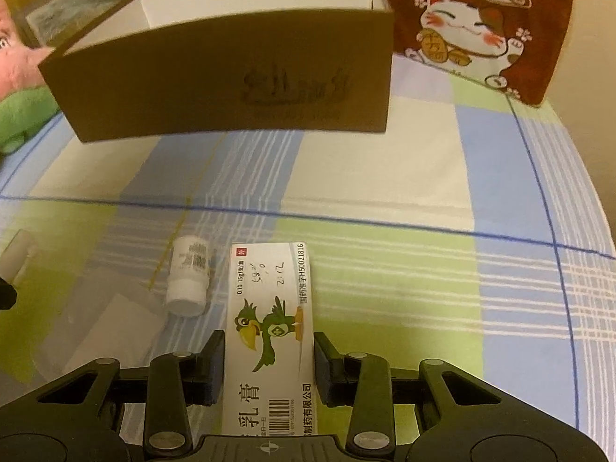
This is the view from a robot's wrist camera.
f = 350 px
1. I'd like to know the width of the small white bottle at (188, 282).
2.5 centimeters
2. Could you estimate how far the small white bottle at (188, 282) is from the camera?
20.9 centimeters
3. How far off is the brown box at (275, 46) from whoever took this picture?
23.7 centimeters
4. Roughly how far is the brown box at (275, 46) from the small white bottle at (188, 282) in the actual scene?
19.0 centimeters
